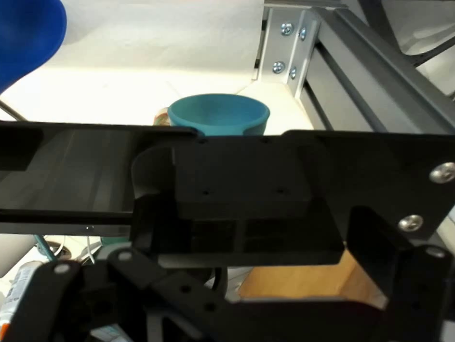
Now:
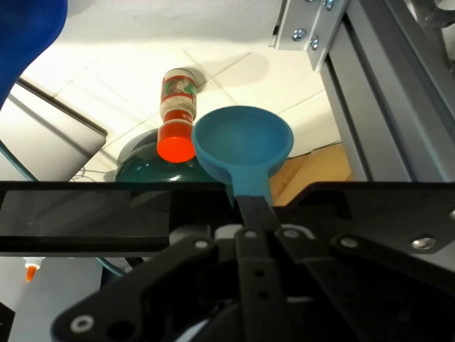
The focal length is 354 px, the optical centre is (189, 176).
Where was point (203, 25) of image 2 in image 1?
[190, 55]
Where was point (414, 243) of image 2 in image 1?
[401, 224]
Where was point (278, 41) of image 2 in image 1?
[260, 74]
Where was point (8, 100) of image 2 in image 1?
hidden
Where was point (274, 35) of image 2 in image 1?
[256, 69]
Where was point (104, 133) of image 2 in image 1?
hidden
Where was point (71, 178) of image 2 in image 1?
hidden
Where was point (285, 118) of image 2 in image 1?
hidden
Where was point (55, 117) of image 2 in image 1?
hidden
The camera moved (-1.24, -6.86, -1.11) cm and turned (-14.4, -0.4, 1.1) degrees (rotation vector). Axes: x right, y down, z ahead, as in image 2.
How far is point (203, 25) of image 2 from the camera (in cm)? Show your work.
Same point in image 1: (190, 55)
Lens distortion: small
With the camera's turn undone = (190, 55) rotated by (14.4, 0.4, -1.1) degrees = (189, -56)
Shift in y = -56 - 25 = -81 px
Pixels from centre = -56 - 176 = -232 px
Depth = (focal length · move down - pixels from centre · move ahead) / shift = (354 · (-6.86) - (-232) · (-1.11)) / (-81) = (-2428.44 - 257.52) / (-81) = -2685.96 / (-81) = 33.2 cm
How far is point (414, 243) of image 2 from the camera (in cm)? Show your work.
Same point in image 1: (401, 224)
Lens distortion: small
With the camera's turn undone = (401, 224) rotated by (14.4, 0.4, -1.1) degrees = (404, 130)
Shift in y = 130 - 243 = -113 px
Pixels from centre = 130 - 176 = -46 px
Depth = (focal length · move down - pixels from centre · move ahead) / shift = (354 · (-6.86) - (-46) · (-1.11)) / (-113) = (-2428.44 - 51.06) / (-113) = -2479.5 / (-113) = 21.9 cm
